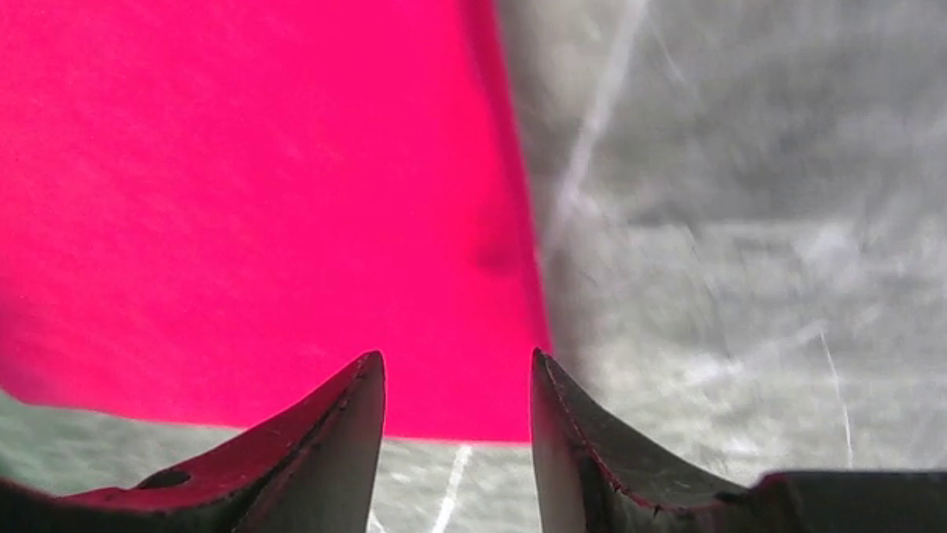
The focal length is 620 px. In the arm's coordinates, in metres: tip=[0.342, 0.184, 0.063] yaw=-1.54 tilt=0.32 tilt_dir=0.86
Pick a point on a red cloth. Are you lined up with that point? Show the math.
Red cloth: at (242, 174)
Going straight down, the gripper lands at: (493, 268)
Offset right in the picture ≈ -0.073 m
Offset up in the picture ≈ 0.024 m
Picture right, in the arm's axes = (cos(yaw), sin(yaw)) = (cos(-1.54), sin(-1.54)) = (0.031, -1.000)
Picture up, in the arm's axes = (-sin(yaw), cos(yaw)) = (1.000, 0.031)
Move = offset right · picture right + offset up · picture up = -0.073 · (0.031, -1.000) + 0.024 · (1.000, 0.031) = (0.022, 0.074) m
New position = tip + move = (0.342, 0.184) + (0.022, 0.074) = (0.364, 0.258) m
Distance to move = √(0.022² + 0.074²) = 0.077 m
Lined up (within 0.02 m)? 0.077 ≥ 0.02, so no
